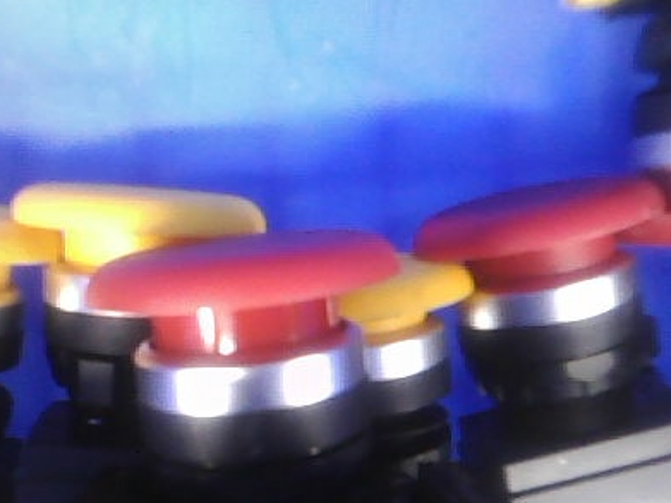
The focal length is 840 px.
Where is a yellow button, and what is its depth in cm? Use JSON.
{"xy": [105, 224], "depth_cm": 12.1}
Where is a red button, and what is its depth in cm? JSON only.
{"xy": [532, 232], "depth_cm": 12.6}
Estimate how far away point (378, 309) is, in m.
0.127
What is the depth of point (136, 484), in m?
0.111
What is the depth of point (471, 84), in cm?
15.4
